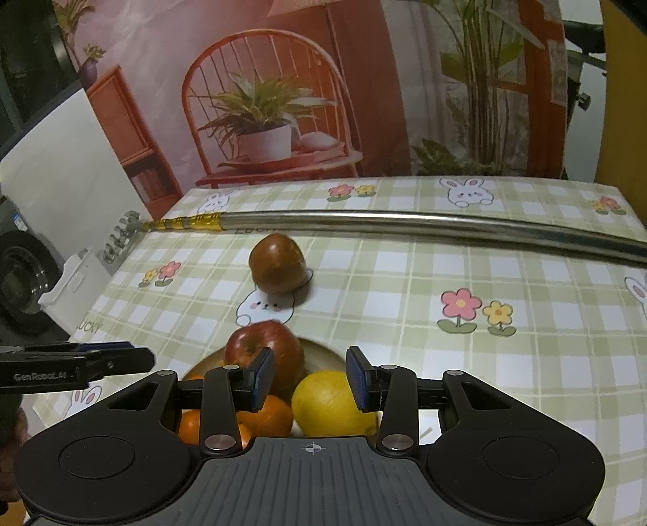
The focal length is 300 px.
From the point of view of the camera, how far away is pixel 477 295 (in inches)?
10.70

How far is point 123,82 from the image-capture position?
0.568m

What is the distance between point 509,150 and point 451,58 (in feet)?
0.771

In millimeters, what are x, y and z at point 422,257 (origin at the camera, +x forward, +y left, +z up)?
(328, -127, 29)

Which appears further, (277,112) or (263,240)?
(277,112)

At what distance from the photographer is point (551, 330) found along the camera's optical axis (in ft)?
0.708

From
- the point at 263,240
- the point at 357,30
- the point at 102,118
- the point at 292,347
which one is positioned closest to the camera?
the point at 292,347

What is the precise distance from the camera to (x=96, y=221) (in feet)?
3.918

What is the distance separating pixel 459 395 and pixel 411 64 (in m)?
0.623

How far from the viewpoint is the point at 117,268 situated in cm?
61.4

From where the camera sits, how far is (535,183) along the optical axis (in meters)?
0.370

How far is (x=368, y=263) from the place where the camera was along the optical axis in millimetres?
345

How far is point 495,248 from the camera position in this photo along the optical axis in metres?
0.303

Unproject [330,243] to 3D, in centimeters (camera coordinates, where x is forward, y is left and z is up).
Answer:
(38.6, -2.6, 5.0)

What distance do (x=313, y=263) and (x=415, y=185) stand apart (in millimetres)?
216

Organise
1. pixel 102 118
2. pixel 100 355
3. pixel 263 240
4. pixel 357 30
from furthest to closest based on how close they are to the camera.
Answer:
pixel 102 118 > pixel 357 30 > pixel 263 240 > pixel 100 355

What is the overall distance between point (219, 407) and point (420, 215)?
324 millimetres

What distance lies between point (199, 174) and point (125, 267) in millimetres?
398

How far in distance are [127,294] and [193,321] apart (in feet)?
0.600

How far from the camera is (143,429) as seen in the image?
5.6 cm

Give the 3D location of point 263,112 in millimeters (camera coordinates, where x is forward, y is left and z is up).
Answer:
(614, 108, 391)

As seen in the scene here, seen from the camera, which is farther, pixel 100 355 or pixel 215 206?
pixel 215 206

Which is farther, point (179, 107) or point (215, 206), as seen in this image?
point (179, 107)
